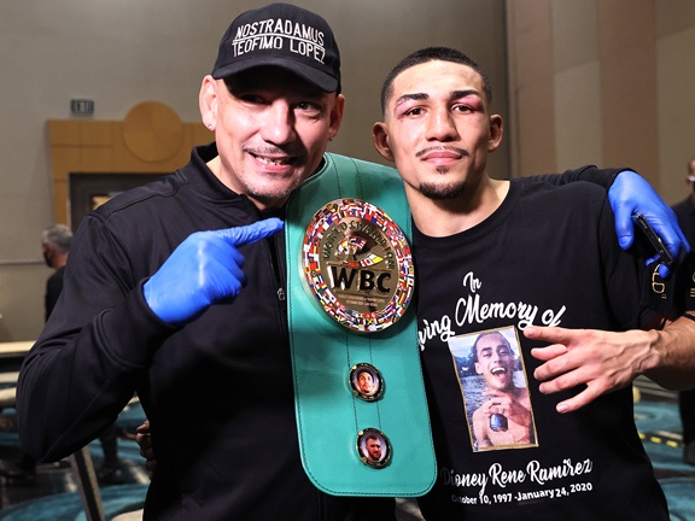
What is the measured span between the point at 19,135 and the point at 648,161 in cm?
752

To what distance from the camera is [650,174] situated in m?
9.06

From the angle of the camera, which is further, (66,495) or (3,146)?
(3,146)

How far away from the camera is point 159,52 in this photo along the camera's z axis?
1000 centimetres

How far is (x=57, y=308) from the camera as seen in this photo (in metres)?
1.23

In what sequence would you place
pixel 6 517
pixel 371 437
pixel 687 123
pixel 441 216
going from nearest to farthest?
pixel 371 437
pixel 441 216
pixel 6 517
pixel 687 123

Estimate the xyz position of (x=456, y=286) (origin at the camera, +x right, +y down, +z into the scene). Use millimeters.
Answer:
(219, 52, 1546)

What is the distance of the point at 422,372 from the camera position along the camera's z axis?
1553 millimetres

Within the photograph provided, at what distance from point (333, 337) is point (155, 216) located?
37 cm

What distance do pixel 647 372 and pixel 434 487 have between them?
0.47m

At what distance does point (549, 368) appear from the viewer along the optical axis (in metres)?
1.23

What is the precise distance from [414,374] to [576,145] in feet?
31.2

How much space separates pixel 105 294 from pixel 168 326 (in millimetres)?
201

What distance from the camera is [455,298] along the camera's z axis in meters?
1.54

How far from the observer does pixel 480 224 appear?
5.26 ft

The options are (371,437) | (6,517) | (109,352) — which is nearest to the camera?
(109,352)

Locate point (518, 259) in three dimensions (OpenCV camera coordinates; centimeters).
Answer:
(34, 0, 156)

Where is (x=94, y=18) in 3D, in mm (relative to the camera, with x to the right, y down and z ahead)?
(-3160, -3025, 9751)

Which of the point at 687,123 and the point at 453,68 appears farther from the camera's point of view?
the point at 687,123

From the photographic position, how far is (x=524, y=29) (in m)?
11.1

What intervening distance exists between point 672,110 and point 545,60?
2493 millimetres

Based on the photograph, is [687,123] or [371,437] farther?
[687,123]

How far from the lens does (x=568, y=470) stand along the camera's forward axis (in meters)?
1.47
